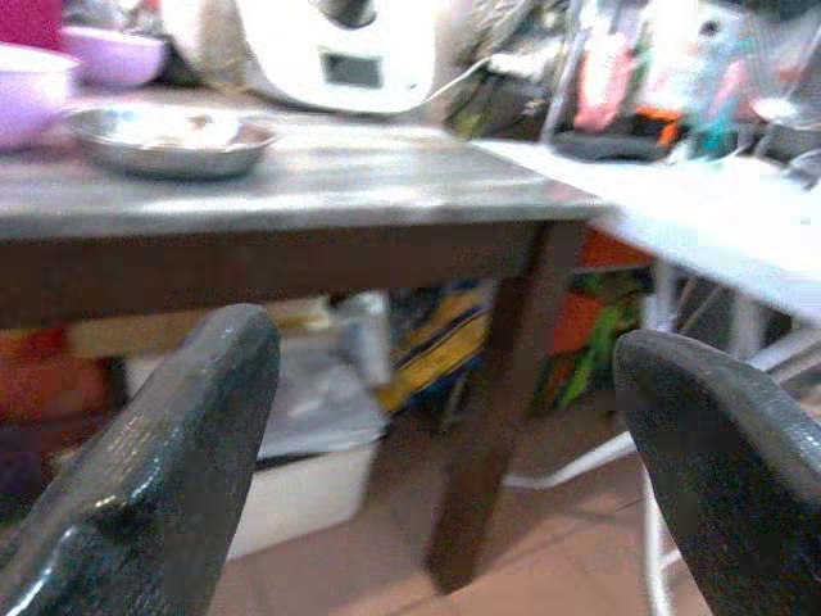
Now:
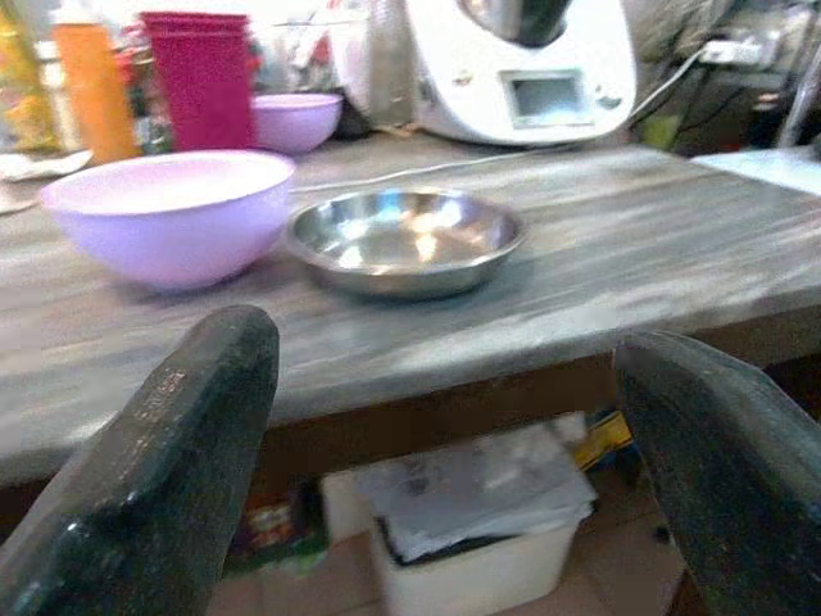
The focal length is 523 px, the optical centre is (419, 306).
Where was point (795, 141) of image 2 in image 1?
[549, 140]
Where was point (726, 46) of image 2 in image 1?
[507, 59]
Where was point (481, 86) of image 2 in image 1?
[297, 53]
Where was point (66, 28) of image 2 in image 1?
out of view
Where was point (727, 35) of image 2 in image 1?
[512, 51]
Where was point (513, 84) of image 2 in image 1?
[329, 57]
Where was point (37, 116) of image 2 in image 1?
out of view
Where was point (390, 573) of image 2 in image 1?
hidden
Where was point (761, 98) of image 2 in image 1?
[527, 104]
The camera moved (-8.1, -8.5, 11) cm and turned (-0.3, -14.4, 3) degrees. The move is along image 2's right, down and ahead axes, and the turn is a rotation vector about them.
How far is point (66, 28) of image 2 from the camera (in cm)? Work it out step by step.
In image 1: out of view, so can't triangulate
Depth ≈ 50.2 cm
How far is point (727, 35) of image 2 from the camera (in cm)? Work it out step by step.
In image 1: (512, 51)
Lens distortion: small
Without the rotation = (512, 51) rotated by (0.3, 14.4, -3) degrees = (642, 19)
Disparity in x = 642 − 727 = -85 px
Pixels from centre = 642 − 419 = 223 px
Depth = (focal length × move right − pixels from centre × move ahead) ÷ disparity = (523 × (-8.1) − 223 × 11) ÷ (-85) = (-4236.3 − 2453) ÷ (-85) = -6689.3 ÷ (-85) = 78.7 cm
